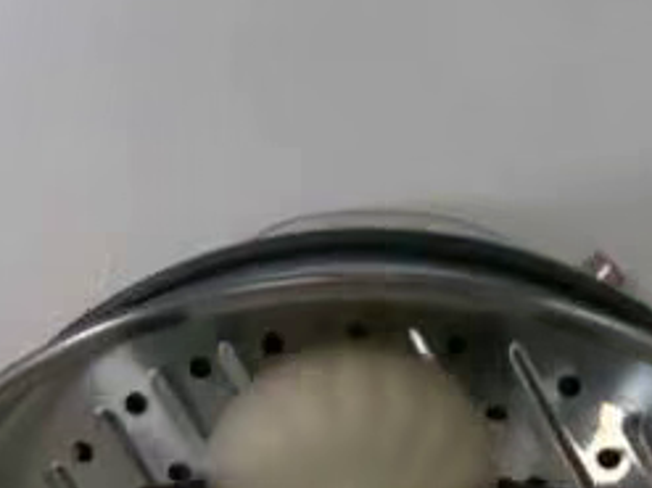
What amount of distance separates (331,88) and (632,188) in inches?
5.52

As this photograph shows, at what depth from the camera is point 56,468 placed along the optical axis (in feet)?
0.86

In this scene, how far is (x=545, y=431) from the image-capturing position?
0.25 m

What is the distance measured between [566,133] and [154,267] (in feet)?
0.64

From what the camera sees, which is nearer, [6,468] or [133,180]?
[6,468]

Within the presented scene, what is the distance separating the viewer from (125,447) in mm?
262

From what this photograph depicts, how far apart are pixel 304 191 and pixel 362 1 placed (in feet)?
0.28

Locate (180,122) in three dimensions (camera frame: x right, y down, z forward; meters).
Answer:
(-0.065, -0.054, 0.394)

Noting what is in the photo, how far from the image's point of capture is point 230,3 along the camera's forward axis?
0.39m

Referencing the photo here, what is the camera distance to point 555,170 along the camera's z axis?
392 mm

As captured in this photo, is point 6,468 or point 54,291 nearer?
point 6,468

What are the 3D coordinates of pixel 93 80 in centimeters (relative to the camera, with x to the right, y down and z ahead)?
(-10.4, -7.2, 39.4)

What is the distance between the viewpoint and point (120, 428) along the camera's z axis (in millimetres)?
261

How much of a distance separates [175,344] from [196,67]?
0.17 m

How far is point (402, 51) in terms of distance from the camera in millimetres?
389

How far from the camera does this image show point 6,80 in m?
0.39

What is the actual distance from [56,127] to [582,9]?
0.24 meters

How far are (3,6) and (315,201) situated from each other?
16.3 centimetres

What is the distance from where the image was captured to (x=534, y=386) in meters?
0.25

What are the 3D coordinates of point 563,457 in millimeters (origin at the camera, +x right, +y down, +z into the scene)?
(69, 62, 252)

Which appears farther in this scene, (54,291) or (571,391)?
(54,291)
